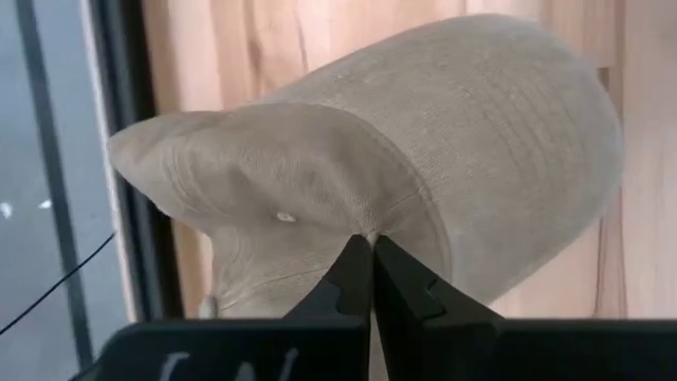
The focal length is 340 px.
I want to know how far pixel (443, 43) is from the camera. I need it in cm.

14.2 centimeters

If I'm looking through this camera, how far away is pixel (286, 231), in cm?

12.7 centimeters

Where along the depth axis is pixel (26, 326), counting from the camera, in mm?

1323 millimeters

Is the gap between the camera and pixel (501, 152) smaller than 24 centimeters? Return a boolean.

True

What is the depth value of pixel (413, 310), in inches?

2.5 inches

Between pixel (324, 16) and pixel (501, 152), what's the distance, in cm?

12.0 centimeters

